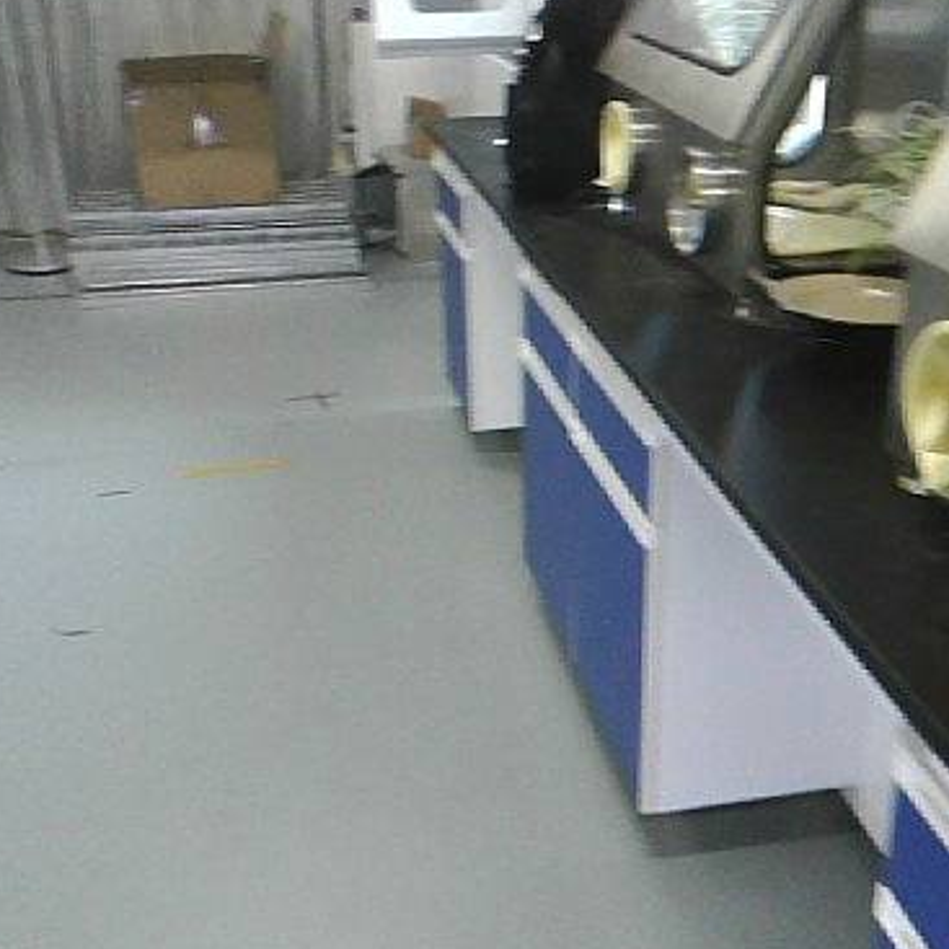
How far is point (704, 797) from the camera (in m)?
1.901
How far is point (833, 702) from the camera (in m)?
1.859
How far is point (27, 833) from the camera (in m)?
1.965
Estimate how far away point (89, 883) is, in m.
1.882
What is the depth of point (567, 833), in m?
1.939
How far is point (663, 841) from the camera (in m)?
1.955
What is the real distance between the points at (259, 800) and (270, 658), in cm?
39.5
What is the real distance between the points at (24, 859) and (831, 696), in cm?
122.4
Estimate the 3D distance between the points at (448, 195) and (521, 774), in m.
1.448
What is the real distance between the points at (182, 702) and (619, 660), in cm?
84.6
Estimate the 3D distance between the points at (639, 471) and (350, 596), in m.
1.080
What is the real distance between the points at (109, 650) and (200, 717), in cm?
26.8
